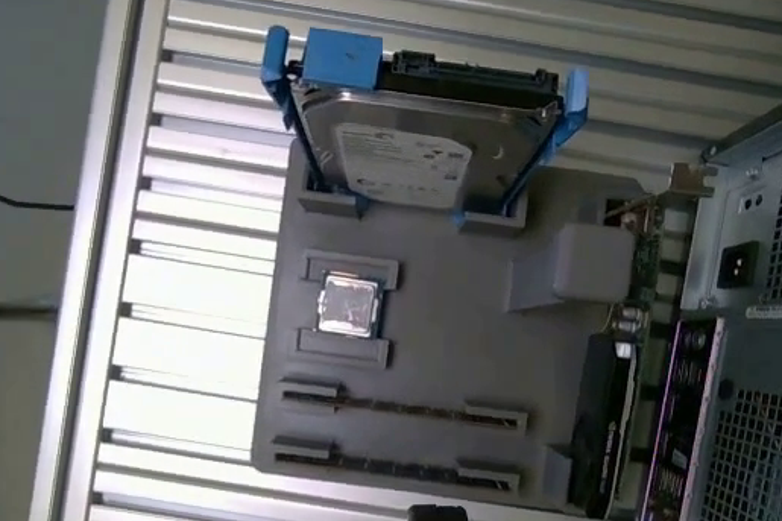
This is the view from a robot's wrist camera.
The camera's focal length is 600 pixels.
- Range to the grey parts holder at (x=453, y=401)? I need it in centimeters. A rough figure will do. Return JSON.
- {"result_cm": 36}
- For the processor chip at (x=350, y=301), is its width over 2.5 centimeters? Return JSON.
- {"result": true}
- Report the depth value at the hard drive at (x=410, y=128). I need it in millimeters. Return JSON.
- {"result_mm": 237}
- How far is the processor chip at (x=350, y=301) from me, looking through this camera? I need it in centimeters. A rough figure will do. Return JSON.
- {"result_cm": 35}
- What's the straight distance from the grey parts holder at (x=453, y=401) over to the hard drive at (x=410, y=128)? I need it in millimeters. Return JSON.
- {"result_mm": 176}
